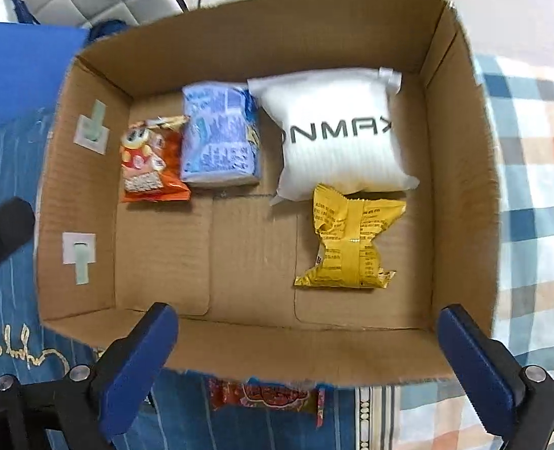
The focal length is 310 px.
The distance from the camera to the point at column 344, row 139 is 23.3 cm.
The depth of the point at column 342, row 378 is 16.5 cm.
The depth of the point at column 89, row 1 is 58.7 cm.
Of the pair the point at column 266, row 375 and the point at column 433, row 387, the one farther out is the point at column 433, row 387.
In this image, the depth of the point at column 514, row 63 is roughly 24.6 cm.
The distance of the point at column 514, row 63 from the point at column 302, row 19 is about 25.2 cm.
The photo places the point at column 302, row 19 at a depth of 21.9 cm.
